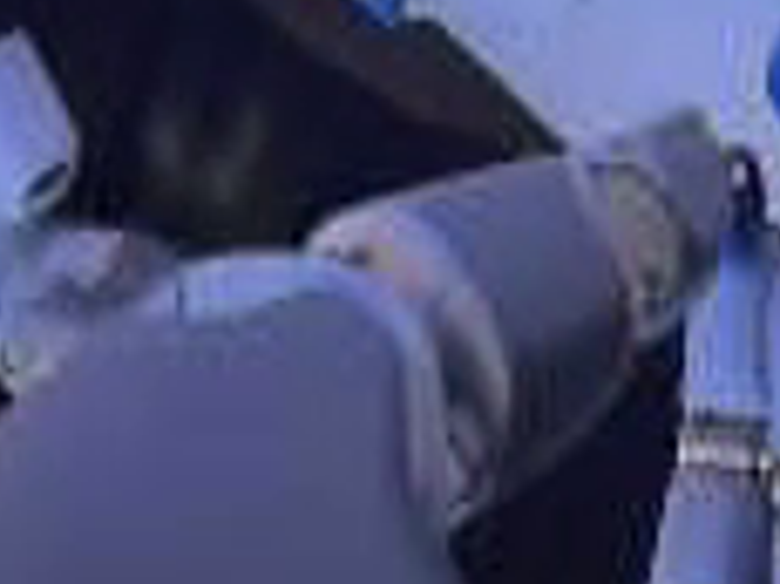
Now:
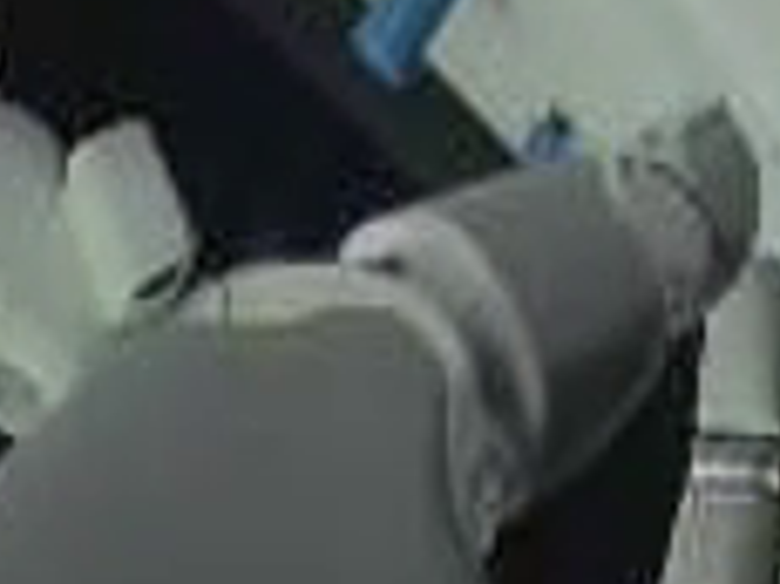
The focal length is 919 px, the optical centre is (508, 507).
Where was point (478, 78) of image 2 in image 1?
out of view
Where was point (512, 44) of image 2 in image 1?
out of view
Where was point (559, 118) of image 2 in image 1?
out of view
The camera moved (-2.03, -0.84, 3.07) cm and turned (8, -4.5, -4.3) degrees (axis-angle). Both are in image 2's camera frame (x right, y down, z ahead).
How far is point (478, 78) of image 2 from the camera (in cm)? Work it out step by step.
Match in image 1: out of view, so can't triangulate
Depth by eye ≈ 28.4 cm
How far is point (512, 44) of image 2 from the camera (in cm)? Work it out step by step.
Match in image 1: out of view, so can't triangulate
Depth by eye ≈ 24.4 cm
